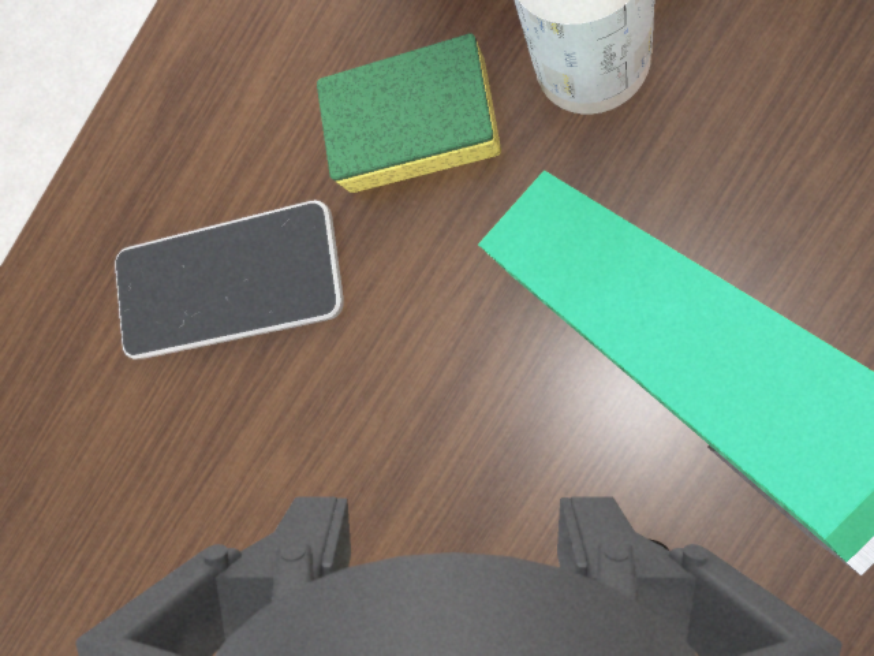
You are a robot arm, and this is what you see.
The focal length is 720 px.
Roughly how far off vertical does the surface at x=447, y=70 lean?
roughly 90 degrees

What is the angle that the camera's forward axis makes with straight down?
roughly 16 degrees

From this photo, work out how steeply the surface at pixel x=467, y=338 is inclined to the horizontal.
roughly 0 degrees

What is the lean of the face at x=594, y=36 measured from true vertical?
roughly 0 degrees

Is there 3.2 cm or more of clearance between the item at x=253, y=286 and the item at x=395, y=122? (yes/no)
no

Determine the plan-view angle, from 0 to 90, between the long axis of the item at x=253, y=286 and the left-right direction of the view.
roughly 9 degrees

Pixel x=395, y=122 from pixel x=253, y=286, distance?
roughly 12.9 cm

